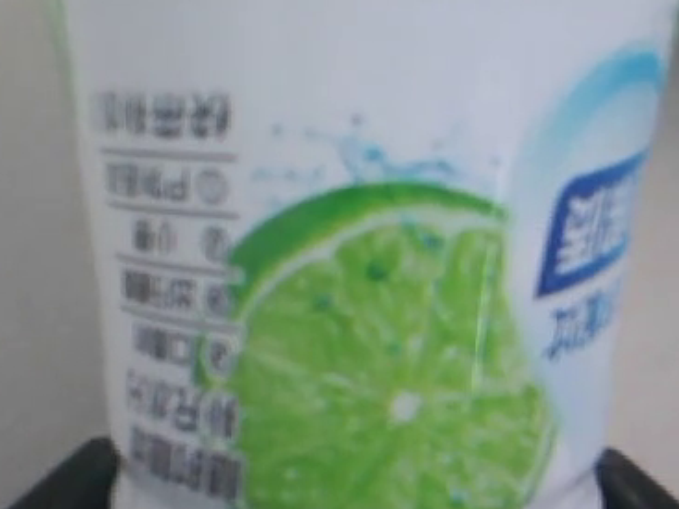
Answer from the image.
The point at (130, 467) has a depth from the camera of 0.092 metres.
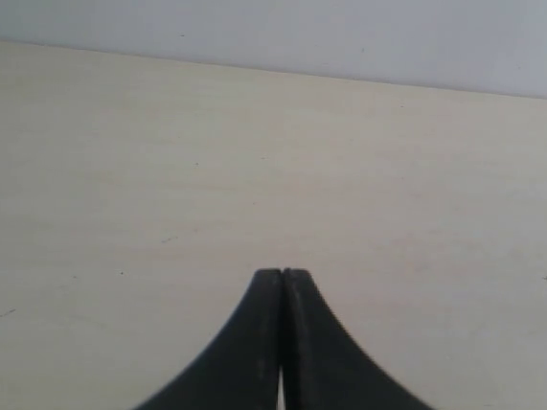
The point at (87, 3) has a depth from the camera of 0.580 metres.
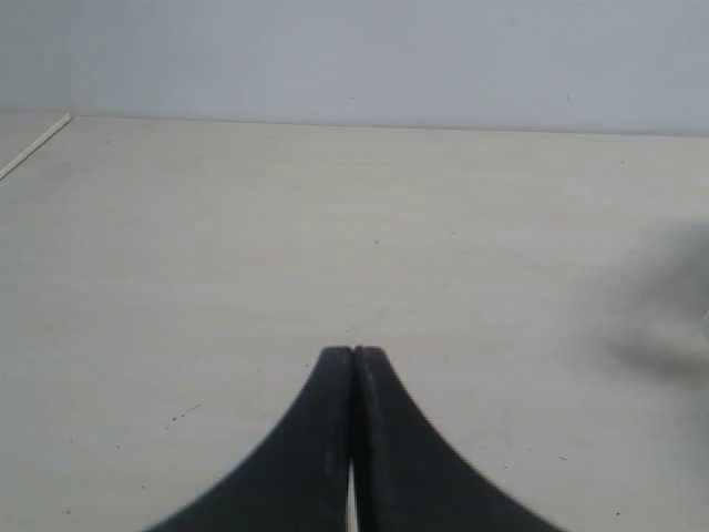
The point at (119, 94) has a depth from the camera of 0.659 metres.
